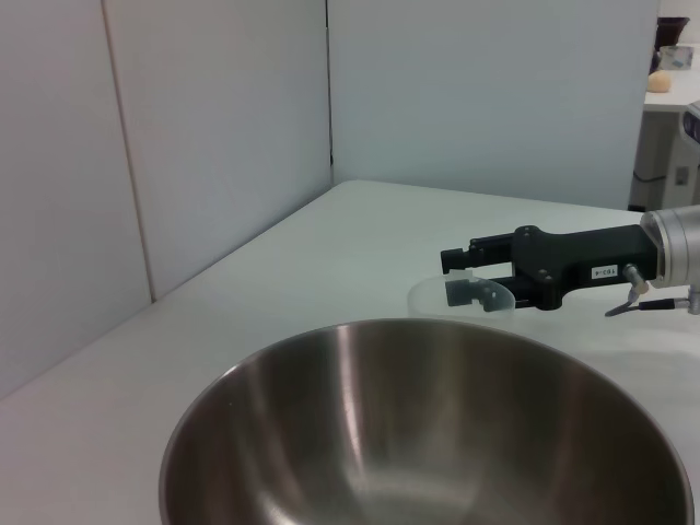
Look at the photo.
Does pixel (21, 391) fall at a range of less than 20 cm from the camera? True or false? -> False.
Looking at this photo, is pixel (604, 381) or pixel (136, 506) farther from where the picture was taken? -> pixel (136, 506)
If I'm looking through this camera, how far away is pixel (451, 154) in centimeters? -> 87.3
depth of pixel (246, 61)
In centimeters, please. -> 68.6
Estimate depth: pixel (563, 102). In centimeters, please. -> 80.8
I'm wondering how far pixel (131, 32) is from pixel (604, 381). In centimeters, please. -> 43.2
Less than 100 cm between the lens and pixel (131, 32)? True or false? -> True.
Judging from the image, how far is pixel (21, 391) from pixel (563, 102) in centimeters? -> 65.9
